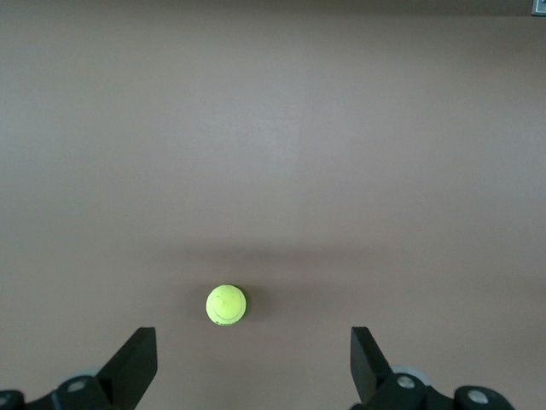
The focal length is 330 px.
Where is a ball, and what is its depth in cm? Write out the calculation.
Pixel: (226, 305)
Edges: (226, 284), (226, 325)
Apparent span = 325 - 284 = 41 px
True span: about 6.4 cm
Distance from the camera = focal length * true span / apparent span = 330 * 6.4 / 41 = 51.5 cm
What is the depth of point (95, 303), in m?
0.58
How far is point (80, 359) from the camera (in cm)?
59.4
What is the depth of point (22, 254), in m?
0.58
